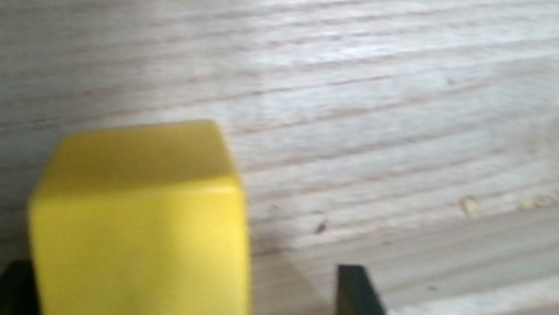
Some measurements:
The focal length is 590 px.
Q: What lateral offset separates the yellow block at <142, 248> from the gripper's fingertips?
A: Left: 0.4in.
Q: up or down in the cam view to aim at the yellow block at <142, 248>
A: Up.
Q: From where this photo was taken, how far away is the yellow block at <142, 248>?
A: 5.3in.
